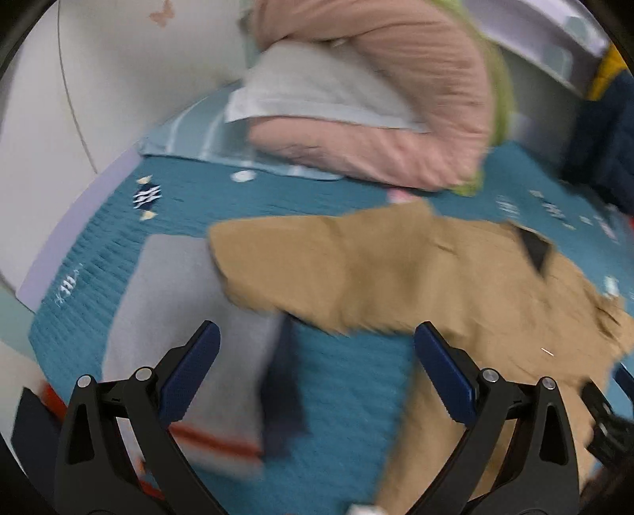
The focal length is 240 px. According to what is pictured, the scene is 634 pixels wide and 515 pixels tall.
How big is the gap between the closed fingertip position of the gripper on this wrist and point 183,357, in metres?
0.074

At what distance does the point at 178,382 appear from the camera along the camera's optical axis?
7.0 cm

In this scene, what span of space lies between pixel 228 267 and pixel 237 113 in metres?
0.290

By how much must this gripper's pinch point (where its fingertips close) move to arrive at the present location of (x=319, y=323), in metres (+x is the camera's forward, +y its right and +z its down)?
(0.127, 0.004, 0.039)

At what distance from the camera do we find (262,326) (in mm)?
213

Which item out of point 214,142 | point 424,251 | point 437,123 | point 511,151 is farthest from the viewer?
point 511,151

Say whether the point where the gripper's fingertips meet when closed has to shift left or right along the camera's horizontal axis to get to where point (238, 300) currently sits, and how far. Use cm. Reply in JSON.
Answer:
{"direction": "left", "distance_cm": 7.6}

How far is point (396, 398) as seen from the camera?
0.220 meters

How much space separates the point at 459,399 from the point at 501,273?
0.337 meters

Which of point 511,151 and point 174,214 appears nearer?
point 174,214

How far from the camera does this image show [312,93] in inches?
13.99

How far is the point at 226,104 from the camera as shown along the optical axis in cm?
47.6

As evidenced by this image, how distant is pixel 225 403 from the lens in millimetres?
174

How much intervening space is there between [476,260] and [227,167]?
0.486 metres

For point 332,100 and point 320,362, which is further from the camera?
point 332,100

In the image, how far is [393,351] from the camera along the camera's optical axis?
0.838ft

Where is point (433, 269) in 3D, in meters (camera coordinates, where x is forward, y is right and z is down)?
(0.239, 0.124, 0.015)

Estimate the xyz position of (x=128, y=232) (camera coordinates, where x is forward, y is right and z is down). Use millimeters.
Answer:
(331, -332, -41)

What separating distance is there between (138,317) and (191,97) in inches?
25.21

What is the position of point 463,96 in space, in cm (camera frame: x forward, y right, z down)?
(28.4, 24.3, -26.5)

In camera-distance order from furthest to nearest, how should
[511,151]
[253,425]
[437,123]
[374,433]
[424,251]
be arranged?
[511,151] → [437,123] → [424,251] → [374,433] → [253,425]

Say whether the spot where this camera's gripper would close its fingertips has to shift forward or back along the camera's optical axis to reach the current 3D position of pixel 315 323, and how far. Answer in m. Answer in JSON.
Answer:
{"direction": "forward", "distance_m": 0.125}

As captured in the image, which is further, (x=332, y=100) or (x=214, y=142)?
(x=214, y=142)

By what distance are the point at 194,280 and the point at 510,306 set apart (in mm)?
413

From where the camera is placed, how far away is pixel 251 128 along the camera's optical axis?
1.331 feet

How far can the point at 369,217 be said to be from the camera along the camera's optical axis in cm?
32.1

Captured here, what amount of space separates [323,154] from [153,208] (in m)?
0.332
